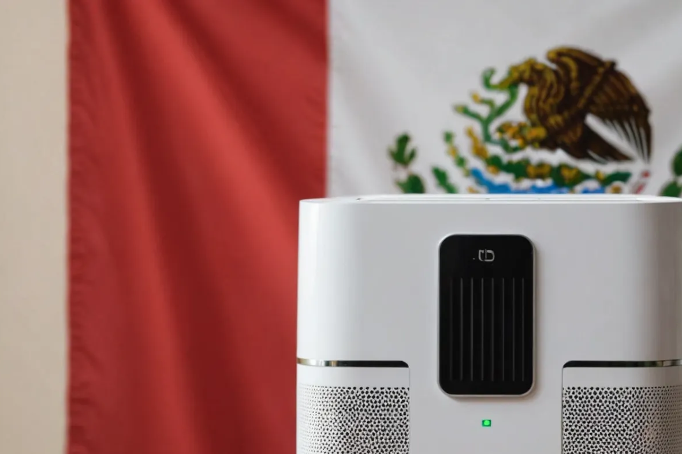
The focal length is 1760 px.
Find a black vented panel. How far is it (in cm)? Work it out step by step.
Pixel: (486, 314)
Edge pixels: (486, 235), (486, 394)
Span in the image = 394 - 235 = 159 px
True span ~ 11.5 cm
Distance from the camera = focal length * true span / span in the image = 1760 * 11.5 / 159 = 127.3 cm
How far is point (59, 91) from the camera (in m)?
1.793
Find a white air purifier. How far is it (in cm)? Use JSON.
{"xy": [493, 376], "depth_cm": 126.9}
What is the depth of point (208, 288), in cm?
178.0
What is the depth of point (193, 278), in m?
1.780
